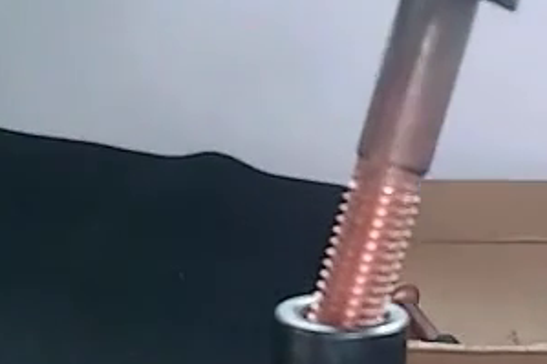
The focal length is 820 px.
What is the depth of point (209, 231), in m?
0.49
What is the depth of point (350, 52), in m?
0.48
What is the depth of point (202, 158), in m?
0.56
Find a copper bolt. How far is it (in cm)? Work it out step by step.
Location: (408, 143)
Opposite edges: (359, 145), (429, 166)
Apparent size = √((429 - 359)² + (166 - 145)²) = 73 px
True size ≈ 1.0 cm
Depth = focal length · true size / apparent size = 820 · 1.0 / 73 = 11.2 cm
